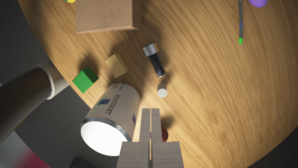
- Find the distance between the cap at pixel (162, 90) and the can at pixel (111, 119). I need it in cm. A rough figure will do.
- about 10 centimeters
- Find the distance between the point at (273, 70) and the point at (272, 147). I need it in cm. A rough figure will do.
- about 43 centimeters
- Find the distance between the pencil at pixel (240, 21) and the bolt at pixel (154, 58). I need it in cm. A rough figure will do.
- about 17 centimeters
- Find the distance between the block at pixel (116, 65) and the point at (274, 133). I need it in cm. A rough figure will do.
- about 57 centimeters
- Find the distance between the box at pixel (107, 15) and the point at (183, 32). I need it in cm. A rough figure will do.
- about 12 centimeters
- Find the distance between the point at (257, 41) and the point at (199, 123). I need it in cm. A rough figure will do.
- about 22 centimeters
